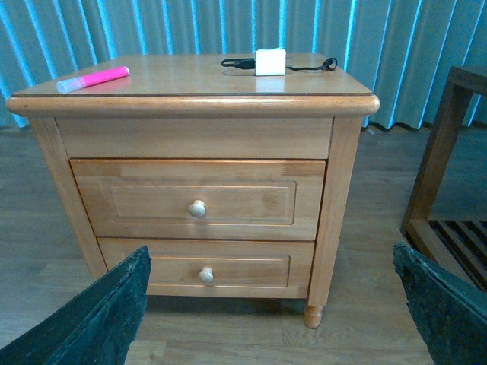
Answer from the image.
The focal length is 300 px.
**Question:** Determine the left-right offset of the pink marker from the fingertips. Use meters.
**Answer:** My estimate is 0.225 m to the left.

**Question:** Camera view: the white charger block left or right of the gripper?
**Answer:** Right, as far as I can tell.

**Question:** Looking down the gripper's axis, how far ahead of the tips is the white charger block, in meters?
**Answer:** That'd be 0.419 m.

